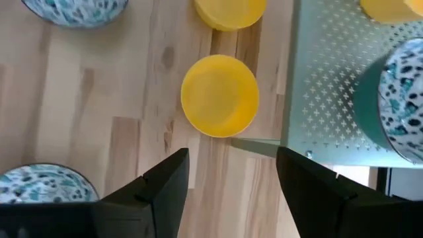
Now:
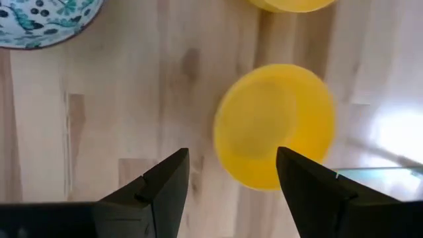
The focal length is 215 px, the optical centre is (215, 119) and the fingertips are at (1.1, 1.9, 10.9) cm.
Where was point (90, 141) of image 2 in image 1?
[95, 102]
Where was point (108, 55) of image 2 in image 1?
[114, 46]
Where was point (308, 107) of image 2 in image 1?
[243, 89]
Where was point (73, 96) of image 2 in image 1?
[86, 70]
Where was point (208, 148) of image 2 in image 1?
[177, 115]
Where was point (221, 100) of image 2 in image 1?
[184, 77]
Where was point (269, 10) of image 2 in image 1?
[219, 29]
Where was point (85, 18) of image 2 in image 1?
[109, 17]
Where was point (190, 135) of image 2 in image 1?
[164, 105]
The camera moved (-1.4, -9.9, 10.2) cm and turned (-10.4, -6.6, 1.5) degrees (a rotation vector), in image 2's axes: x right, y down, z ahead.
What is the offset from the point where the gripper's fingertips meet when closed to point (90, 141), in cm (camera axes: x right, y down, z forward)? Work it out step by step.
Same point in image 1: (95, 102)
Lens distortion: small
Without the rotation = (95, 102) rotated by (10.4, 6.6, -1.5) degrees = (122, 67)
Disparity in y = 67 - 141 = -74 px
Pixels from centre = 67 - 119 = -52 px
Depth = (focal length * move down - pixels from centre * move ahead) / disparity = (215 * (-9.9) - (-52) * 10.2) / (-74) = (-2128.5 - (-530.4)) / (-74) = -1598.1 / (-74) = 21.6 cm
Right of the camera = (x - centre x) * depth / focal length = (90 - 215) * 21.6 / 215 = -12.6 cm
Down from the camera = (y - centre y) * depth / focal length = (141 - 119) * 21.6 / 215 = 2.2 cm
From the fingertips = (right, down, depth) - fingertips = (-12.6, 2.2, 21.6) - (1.1, 1.9, 10.9) = (-13.7, 0.3, 10.7) cm
Would closing now pinch that exact spot? no
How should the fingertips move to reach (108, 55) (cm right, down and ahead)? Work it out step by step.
Same point in image 1: (114, 46)
Lens distortion: small
Without the rotation = (114, 46) rotated by (10.4, 6.6, -1.5) degrees = (134, 7)
Disparity in y = 7 - 55 = -48 px
Pixels from centre = 7 - 119 = -112 px
Depth = (focal length * move down - pixels from centre * move ahead) / disparity = (215 * (-9.9) - (-112) * 10.2) / (-48) = (-2128.5 - (-1142.4)) / (-48) = -986.1 / (-48) = 20.5 cm
Right of the camera ≈ -10.3 cm
Down from the camera ≈ -6.2 cm
From the fingertips = (right, down, depth) - fingertips = (-10.3, -6.2, 20.5) - (1.1, 1.9, 10.9) = (-11.4, -8.1, 9.6) cm
Would closing now pinch that exact spot? no
